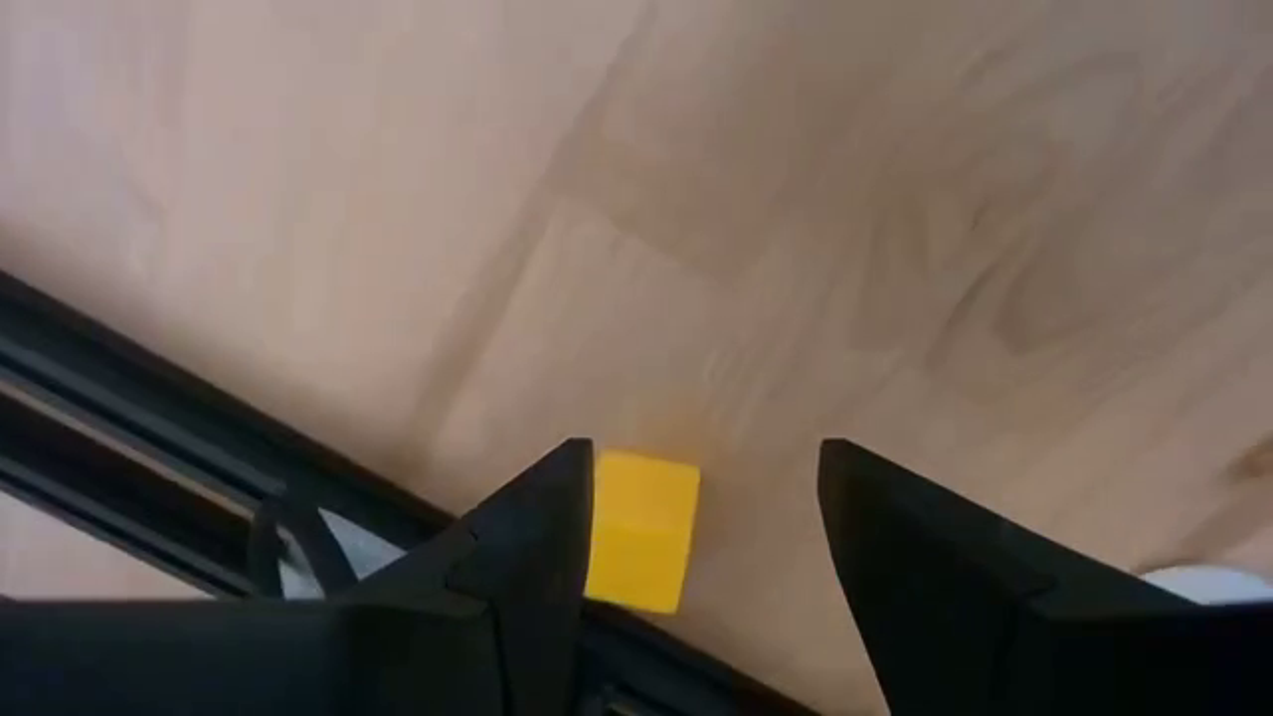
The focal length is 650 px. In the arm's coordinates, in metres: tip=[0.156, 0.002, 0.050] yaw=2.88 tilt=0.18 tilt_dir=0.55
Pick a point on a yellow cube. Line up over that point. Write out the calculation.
Yellow cube: at (641, 526)
Going straight down, the gripper lands at: (713, 325)
Gap right in the image ~ -0.015 m
Gap up in the image ~ -0.047 m
Image right, in the arm's axes = (cos(yaw), sin(yaw)) = (cos(2.88), sin(2.88)) = (-0.966, 0.259)
Image up, in the arm's axes = (-sin(yaw), cos(yaw)) = (-0.259, -0.966)
Move = gap right * image right + gap up * image up = -0.015 * (-0.966, 0.259) + (-0.047) * (-0.259, -0.966) = (0.027, 0.042) m
New position = tip + move = (0.156, 0.002) + (0.027, 0.042) = (0.183, 0.044) m
Length of the move = sqrt(0.027**2 + 0.042**2) = 0.050 m
Already lined up (within 0.02 m)? 0.050 >= 0.02, so no
